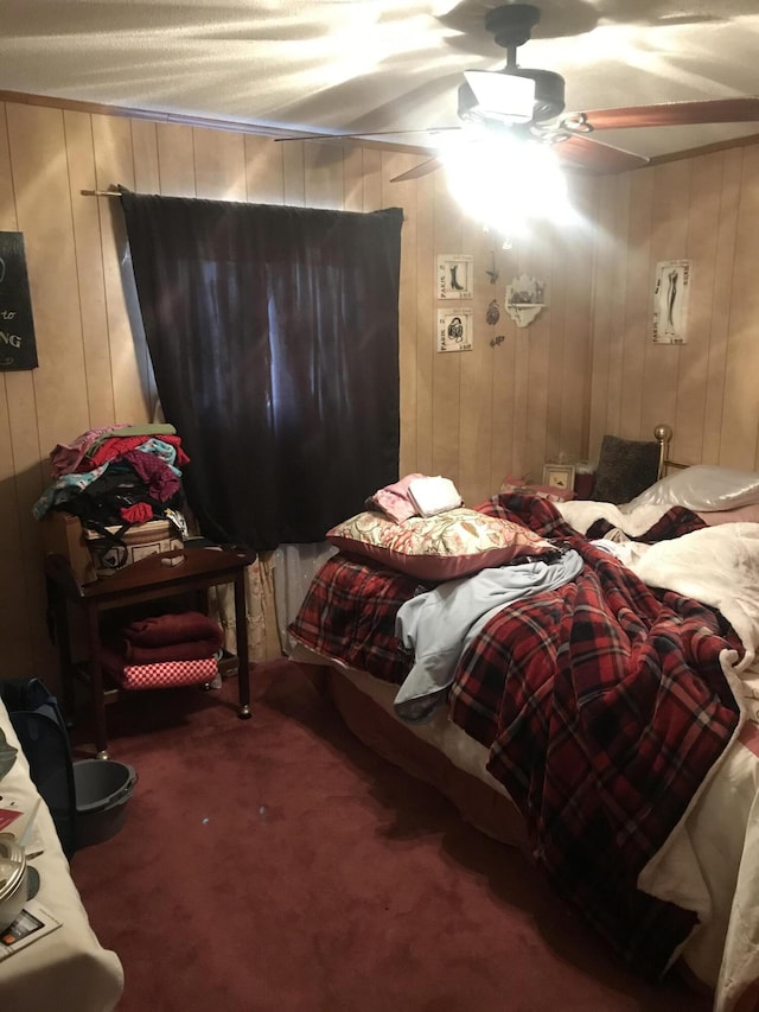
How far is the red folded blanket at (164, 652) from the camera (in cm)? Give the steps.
Opposite edges: (119, 653), (219, 652)
Actual size ≈ 36.9 cm
Size in pixels = √((219 − 119)² + (653 − 652)²) = 100 px
Focal length ≈ 830 px
Distance = focal length × actual size ÷ size in pixels = 830 × 36.9 ÷ 100 = 306.3 cm
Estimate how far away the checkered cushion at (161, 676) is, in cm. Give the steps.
Opposite edges: (116, 679), (218, 670)
Actual size ≈ 37.2 cm
Size in pixels = √((218 − 116)² + (679 − 670)²) = 102 px
Distance = focal length × actual size ÷ size in pixels = 830 × 37.2 ÷ 102 = 302.7 cm
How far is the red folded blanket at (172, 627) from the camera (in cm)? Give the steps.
Opposite edges: (122, 634), (220, 626)
Actual size ≈ 36.0 cm
Size in pixels = √((220 − 122)² + (634 − 626)²) = 98 px
Distance = focal length × actual size ÷ size in pixels = 830 × 36.0 ÷ 98 = 304.9 cm
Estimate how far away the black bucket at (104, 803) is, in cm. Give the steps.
Opposite edges: (96, 758), (96, 844)
Actual size ≈ 27.1 cm
Size in pixels = 844 − 758 = 86 px
Distance = focal length × actual size ÷ size in pixels = 830 × 27.1 ÷ 86 = 261.5 cm
